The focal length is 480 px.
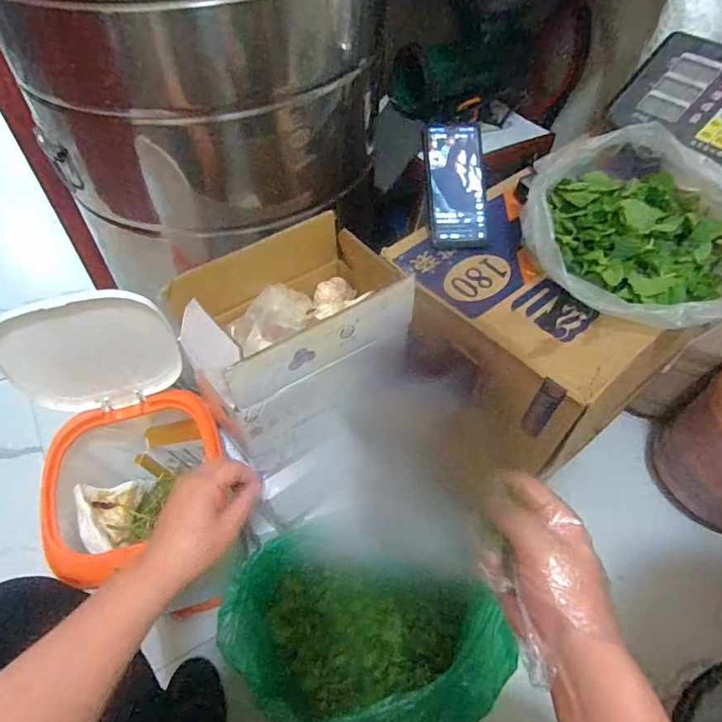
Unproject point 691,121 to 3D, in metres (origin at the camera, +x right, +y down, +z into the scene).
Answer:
(0.438, -0.319, 0.695)

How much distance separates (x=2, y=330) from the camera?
1.620ft

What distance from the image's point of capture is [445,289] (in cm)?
59.9

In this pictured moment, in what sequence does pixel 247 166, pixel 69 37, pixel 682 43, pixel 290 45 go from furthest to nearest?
pixel 682 43 → pixel 247 166 → pixel 290 45 → pixel 69 37

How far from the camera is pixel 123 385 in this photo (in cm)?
66.3

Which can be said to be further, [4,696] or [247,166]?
[247,166]

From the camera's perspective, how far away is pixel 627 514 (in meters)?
1.067

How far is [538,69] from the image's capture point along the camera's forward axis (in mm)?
937

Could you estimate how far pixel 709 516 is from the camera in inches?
36.90

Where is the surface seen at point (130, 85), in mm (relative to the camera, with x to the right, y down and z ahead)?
(-266, -314, 549)

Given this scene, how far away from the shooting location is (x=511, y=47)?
894mm

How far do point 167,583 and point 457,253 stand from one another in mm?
499

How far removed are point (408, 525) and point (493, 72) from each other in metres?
0.821

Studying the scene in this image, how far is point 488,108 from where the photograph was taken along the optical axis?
0.966 metres

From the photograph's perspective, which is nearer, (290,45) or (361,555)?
(290,45)

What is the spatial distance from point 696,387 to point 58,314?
1.066 m

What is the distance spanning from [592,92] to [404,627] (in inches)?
40.41

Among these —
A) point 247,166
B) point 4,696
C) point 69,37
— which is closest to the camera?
point 4,696

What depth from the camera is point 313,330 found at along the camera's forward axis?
0.519 metres

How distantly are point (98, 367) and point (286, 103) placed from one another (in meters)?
0.419

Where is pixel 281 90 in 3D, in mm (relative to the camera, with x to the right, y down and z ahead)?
(-100, -333, 605)

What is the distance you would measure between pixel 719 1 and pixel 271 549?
0.973m

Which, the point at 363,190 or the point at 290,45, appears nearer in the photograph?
the point at 290,45
